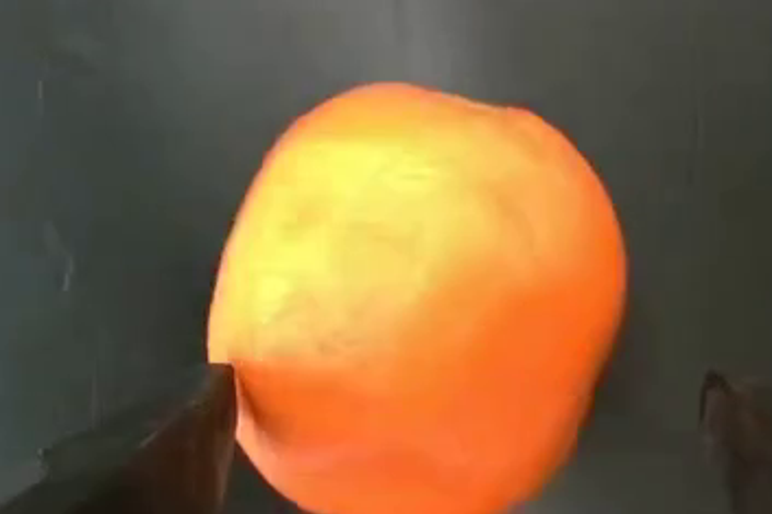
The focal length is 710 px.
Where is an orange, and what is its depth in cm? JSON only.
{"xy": [414, 333], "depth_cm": 9.4}
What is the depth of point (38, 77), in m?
0.152
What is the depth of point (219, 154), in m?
0.155
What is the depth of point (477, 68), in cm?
15.6
